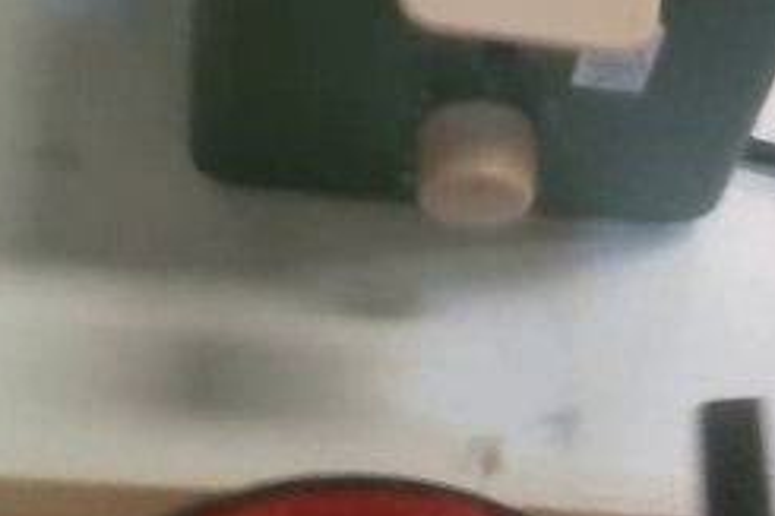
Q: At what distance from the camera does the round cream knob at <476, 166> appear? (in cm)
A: 43.1
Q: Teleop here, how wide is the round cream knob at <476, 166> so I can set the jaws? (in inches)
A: 1.1
